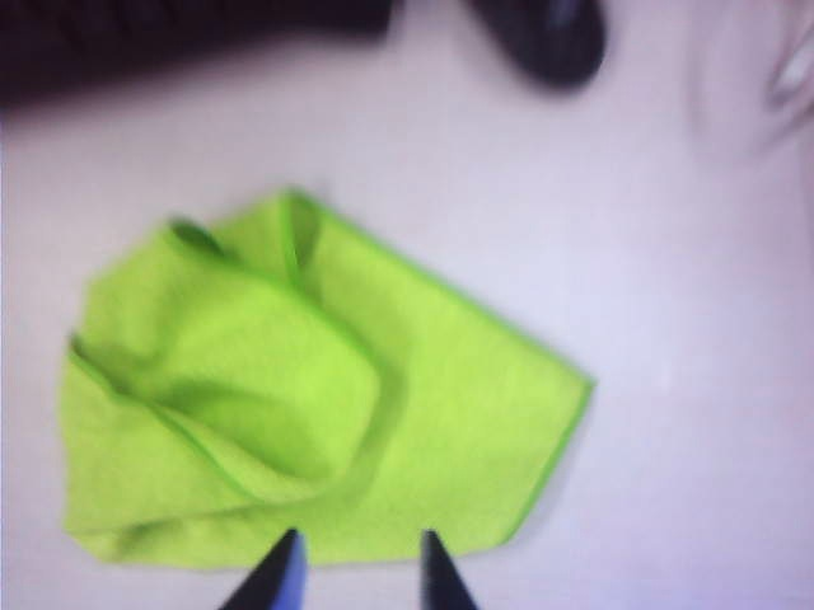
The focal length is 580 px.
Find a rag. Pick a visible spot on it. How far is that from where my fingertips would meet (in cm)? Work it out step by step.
Where the fingertips would meet: pixel (361, 537), depth ≈ 9.5 cm
Rag: pixel (307, 395), depth ≈ 26.0 cm
Forward = object depth - fingertip depth = 26.0 - 9.5 = 16.5 cm
Right of the fingertips ≈ -4.1 cm
Down from the fingertips ≈ 0.2 cm
Total distance = √(forward² + right² + down²) = √(16.5² + (-4.1)² + 0.2²) = 17.0 cm
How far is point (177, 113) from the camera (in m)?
0.314
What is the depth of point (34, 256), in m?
0.295
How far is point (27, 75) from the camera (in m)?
0.285
